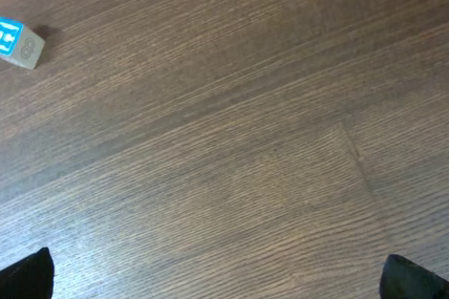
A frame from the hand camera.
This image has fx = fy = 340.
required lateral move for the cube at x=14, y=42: left
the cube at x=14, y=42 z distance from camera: 29 cm
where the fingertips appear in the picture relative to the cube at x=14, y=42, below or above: below
